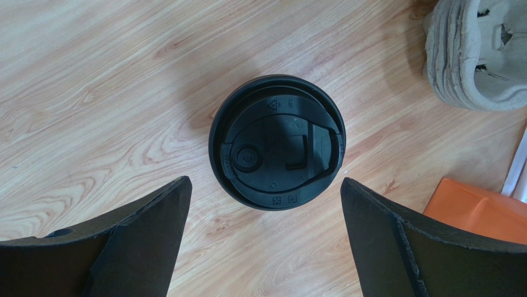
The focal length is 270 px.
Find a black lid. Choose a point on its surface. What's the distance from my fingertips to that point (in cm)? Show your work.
Where the fingertips would meet: pixel (265, 185), depth ≈ 14.9 cm
Black lid: pixel (277, 139), depth ≈ 15.6 cm
Forward = object depth − fingertip depth = 15.6 − 14.9 = 0.7 cm
Right of the fingertips ≈ 0.7 cm
Down from the fingertips ≈ -2.6 cm
Straight-line distance = √(forward² + right² + down²) = √(0.7² + 0.7² + (-2.6)²) = 2.8 cm
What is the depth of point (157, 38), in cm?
22.3
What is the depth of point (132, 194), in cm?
26.0
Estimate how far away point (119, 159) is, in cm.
24.8
